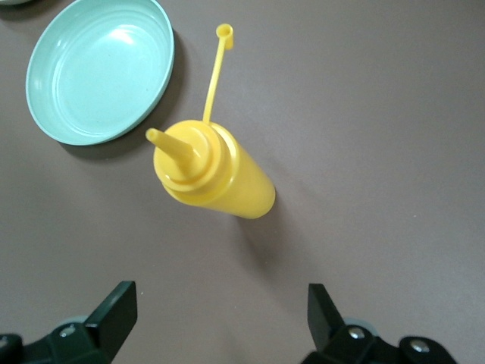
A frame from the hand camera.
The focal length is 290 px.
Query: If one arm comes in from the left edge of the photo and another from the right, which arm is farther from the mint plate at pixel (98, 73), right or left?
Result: right
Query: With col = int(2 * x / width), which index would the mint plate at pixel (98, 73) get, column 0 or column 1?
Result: column 0
